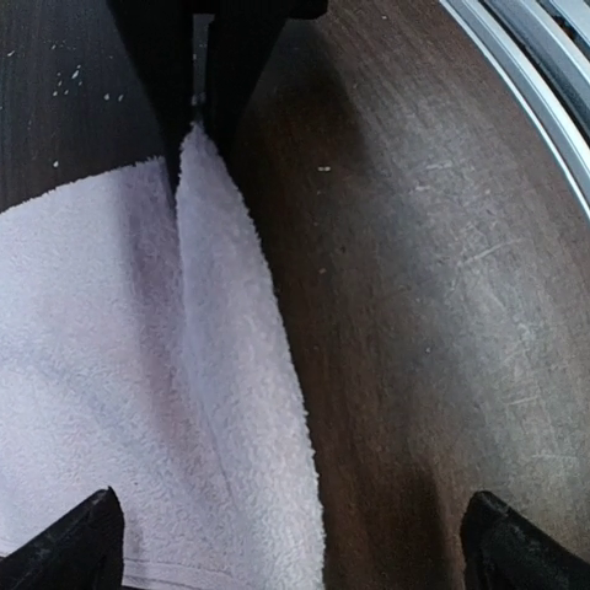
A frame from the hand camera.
The gap from the gripper tips to the towel at pixel (85, 343) is around four inches.
